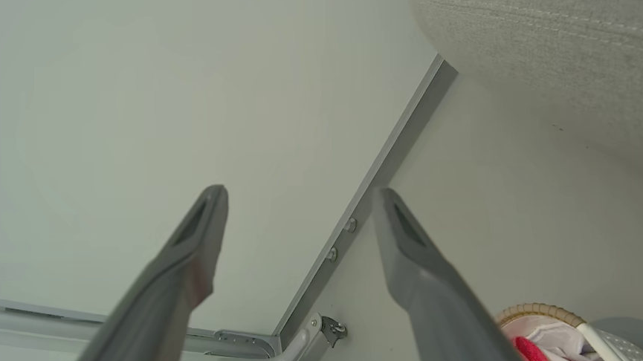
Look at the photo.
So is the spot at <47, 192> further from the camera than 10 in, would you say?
Yes.
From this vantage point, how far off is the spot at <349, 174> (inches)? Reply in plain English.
30.5 in, roughly.
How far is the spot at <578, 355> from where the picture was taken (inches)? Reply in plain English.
It's 14.2 in away.
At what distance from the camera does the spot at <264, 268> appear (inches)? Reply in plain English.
Around 33.5 in.
